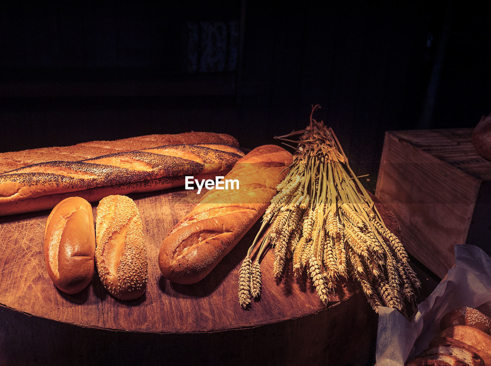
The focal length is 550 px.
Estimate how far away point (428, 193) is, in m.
1.201
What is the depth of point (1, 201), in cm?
99.6
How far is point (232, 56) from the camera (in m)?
1.419
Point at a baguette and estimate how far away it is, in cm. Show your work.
Pixel: (223, 216)
Endpoints: (166, 277), (284, 149)
Size in the image = √((284 - 166)² + (277 - 149)²) = 174 px
True size ≈ 30.5 cm
Depth = focal length × true size / size in the image = 550 × 30.5 / 174 = 96.4 cm
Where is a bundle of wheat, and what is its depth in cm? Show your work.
Pixel: (328, 229)
Endpoints: (280, 138), (402, 312)
Size in the image = √((402 - 280)² + (312 - 138)²) = 213 px
True size ≈ 34.9 cm
Depth = focal length × true size / size in the image = 550 × 34.9 / 213 = 90.1 cm
